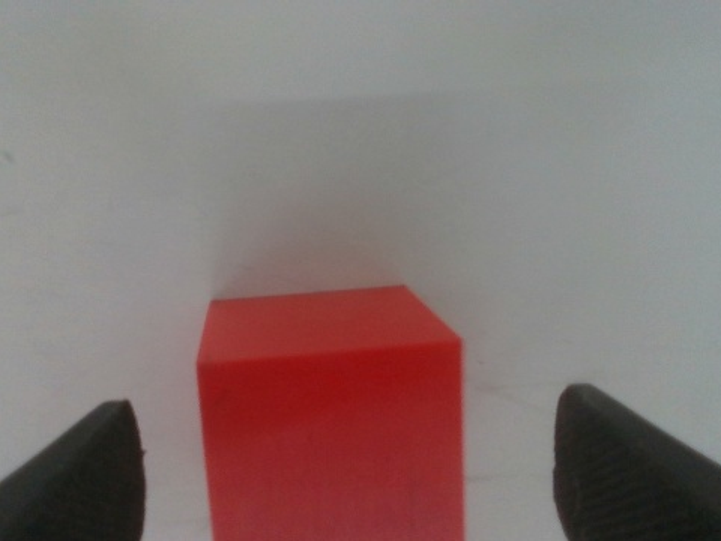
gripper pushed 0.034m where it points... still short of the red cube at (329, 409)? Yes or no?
No

